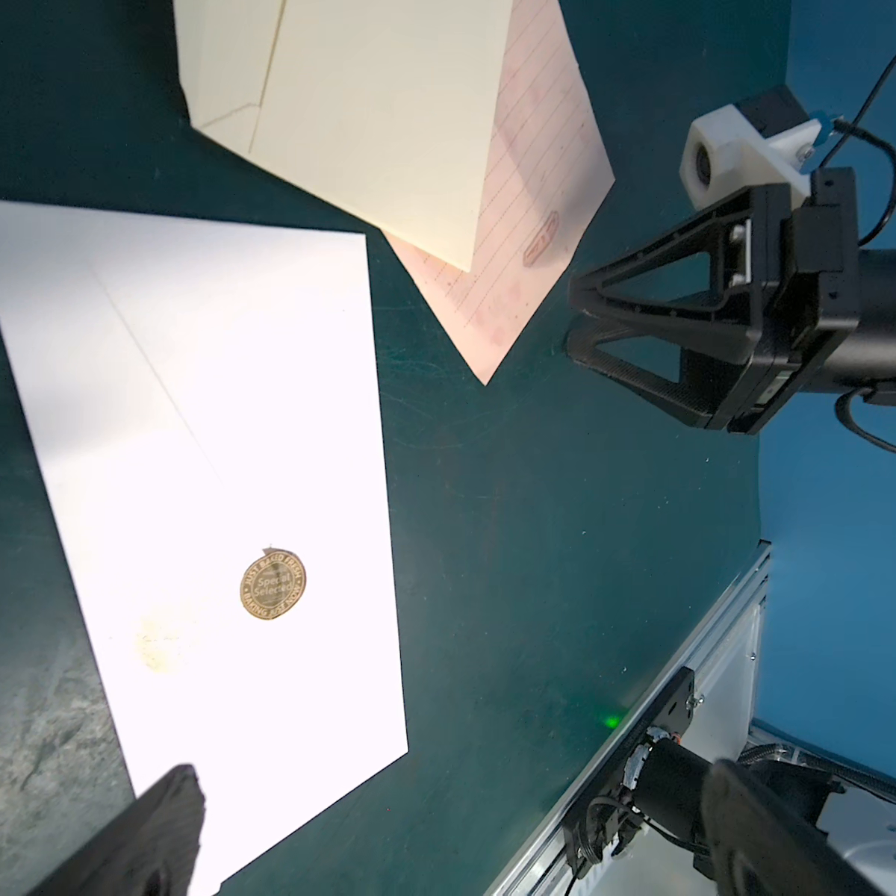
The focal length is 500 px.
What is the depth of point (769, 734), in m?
0.691
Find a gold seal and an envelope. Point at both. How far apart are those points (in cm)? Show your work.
Gold seal: pixel (275, 580), depth ~ 18.5 cm
Envelope: pixel (350, 95), depth ~ 16.8 cm
Difference in the image plane ~ 15.9 cm
Depth difference = 18.5 - 16.8 = 1.7 cm
Distance = sqrt(difference in the image plane**2 + depth difference**2) = sqrt(15.9**2 + 1.7**2) = 16.0 cm
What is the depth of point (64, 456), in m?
0.136
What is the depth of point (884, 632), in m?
0.531
